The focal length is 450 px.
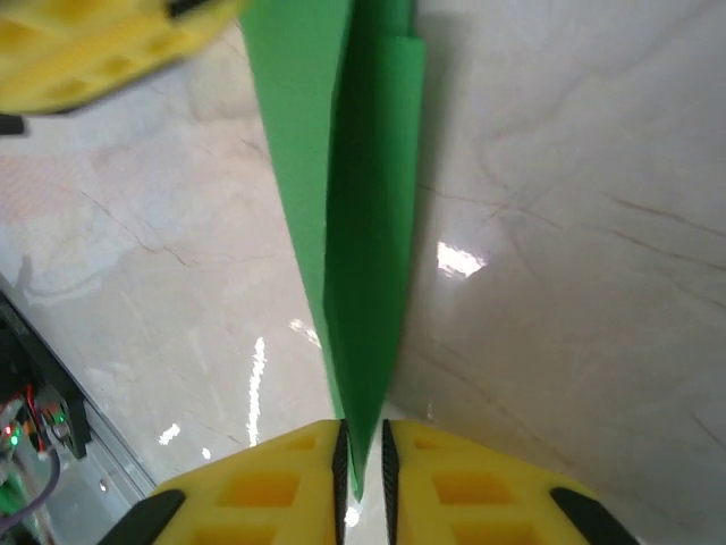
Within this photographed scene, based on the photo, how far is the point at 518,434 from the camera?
81mm

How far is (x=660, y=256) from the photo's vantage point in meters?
0.058

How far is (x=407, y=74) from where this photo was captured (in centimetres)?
7.0

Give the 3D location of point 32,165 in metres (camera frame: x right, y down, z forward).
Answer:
(-0.155, -0.052, 0.210)

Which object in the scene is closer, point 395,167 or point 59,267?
point 395,167

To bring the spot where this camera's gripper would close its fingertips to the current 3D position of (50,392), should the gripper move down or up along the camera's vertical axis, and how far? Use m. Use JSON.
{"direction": "down", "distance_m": 0.047}

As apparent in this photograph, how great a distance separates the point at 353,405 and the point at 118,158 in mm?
118

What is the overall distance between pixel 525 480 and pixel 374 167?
5.6 cm

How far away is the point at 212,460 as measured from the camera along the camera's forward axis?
0.180 metres

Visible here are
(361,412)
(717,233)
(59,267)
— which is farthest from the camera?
(59,267)

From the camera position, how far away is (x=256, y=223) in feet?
0.367

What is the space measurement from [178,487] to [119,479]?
0.285 meters

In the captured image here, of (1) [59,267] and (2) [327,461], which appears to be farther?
(1) [59,267]

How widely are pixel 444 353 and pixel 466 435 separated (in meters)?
0.018

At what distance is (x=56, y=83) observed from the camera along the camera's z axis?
0.084 meters

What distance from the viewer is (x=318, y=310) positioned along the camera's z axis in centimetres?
9.4

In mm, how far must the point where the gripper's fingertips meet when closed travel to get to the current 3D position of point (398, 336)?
24

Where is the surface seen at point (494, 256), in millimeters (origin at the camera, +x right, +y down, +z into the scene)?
(23, -3, 74)

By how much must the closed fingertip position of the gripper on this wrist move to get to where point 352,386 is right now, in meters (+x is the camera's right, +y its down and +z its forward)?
(-0.003, -0.011, 0.003)

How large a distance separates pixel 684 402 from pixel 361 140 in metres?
0.064

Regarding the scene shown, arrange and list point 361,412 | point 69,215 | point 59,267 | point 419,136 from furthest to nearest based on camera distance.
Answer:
point 59,267 > point 69,215 > point 361,412 > point 419,136

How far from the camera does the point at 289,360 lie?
0.122 metres

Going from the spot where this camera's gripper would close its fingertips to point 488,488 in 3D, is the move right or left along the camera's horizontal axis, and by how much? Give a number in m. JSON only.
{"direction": "right", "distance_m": 0.019}

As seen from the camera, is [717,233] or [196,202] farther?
[196,202]

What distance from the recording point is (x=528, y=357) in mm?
75

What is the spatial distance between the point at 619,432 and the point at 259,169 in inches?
3.49

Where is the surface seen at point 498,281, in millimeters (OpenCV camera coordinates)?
(24, 1, 74)
